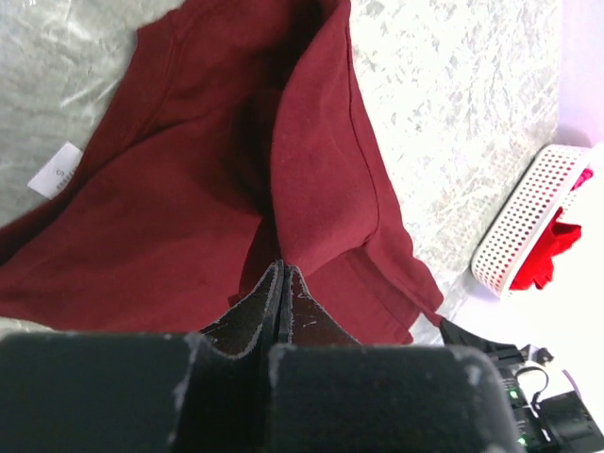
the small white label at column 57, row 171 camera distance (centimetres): 19
